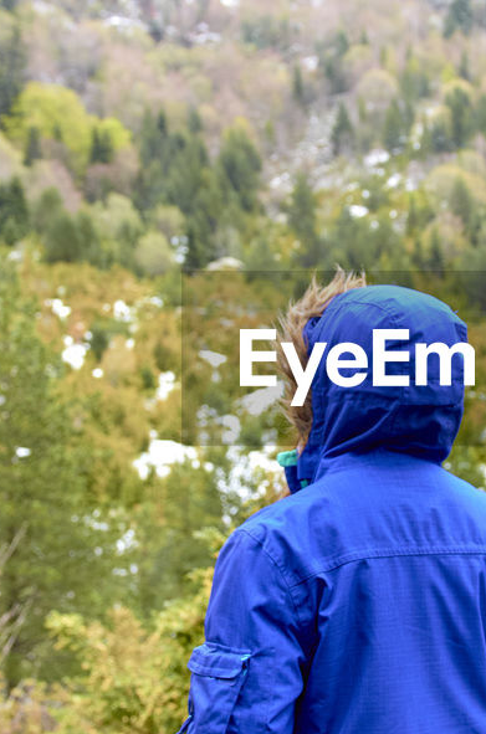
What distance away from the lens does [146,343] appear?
6208 centimetres

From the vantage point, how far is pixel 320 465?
5.12ft

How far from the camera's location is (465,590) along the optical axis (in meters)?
1.46

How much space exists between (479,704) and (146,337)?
62.1m

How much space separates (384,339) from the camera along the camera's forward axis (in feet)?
4.83

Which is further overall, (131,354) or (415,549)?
(131,354)

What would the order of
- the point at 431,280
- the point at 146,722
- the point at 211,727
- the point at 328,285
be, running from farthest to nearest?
the point at 431,280 > the point at 146,722 > the point at 328,285 > the point at 211,727

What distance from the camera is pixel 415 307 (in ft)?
4.91

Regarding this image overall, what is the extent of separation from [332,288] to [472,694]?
0.72 m

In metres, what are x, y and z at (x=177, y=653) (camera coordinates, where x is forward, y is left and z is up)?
(4.69, 0.29, -1.29)

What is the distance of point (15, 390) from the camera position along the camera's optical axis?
59.5 feet

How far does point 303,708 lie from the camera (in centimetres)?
142

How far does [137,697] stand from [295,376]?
366 centimetres

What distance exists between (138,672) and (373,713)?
3.92 metres

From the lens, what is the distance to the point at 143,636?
36.0 ft

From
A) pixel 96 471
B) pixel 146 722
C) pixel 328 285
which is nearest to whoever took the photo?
pixel 328 285

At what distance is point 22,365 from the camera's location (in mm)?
18294

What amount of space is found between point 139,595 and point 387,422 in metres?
18.5

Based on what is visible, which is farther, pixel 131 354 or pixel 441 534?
pixel 131 354

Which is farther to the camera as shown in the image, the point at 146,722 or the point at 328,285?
the point at 146,722

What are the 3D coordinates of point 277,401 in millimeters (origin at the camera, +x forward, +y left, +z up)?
(1792, -62, -60)

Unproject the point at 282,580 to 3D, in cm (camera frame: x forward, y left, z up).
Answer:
(137, -5, -28)

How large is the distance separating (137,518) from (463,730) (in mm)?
21640
